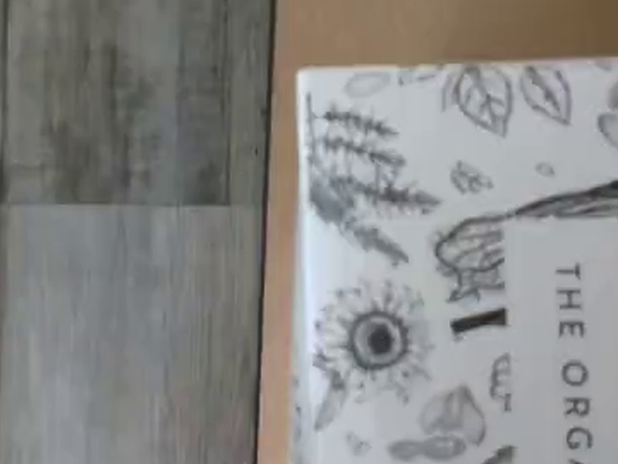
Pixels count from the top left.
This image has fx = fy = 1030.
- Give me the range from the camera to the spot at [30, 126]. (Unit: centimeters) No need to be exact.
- around 39 cm
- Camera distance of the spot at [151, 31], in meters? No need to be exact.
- around 0.40 m
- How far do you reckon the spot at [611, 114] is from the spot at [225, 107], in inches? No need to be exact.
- around 11 in
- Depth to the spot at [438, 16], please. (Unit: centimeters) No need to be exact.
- around 32 cm
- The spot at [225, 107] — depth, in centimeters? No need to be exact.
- around 39 cm
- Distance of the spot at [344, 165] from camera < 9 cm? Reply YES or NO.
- NO
